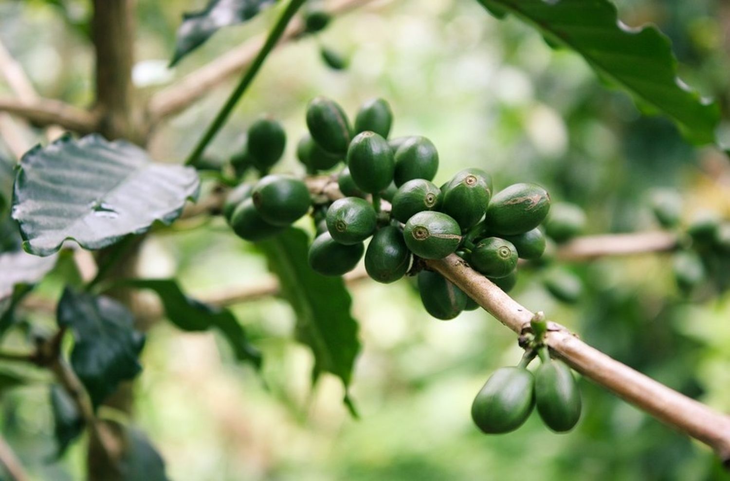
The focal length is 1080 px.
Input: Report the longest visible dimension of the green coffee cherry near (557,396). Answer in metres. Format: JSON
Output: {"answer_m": 0.015}
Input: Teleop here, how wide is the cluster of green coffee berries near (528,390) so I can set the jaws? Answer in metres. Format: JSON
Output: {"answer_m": 0.022}
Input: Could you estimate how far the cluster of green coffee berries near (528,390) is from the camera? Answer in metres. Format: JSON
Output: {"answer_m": 0.222}
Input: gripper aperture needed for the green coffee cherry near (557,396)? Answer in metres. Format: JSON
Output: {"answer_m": 0.009}
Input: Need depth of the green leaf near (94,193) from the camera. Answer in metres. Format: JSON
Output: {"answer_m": 0.278}
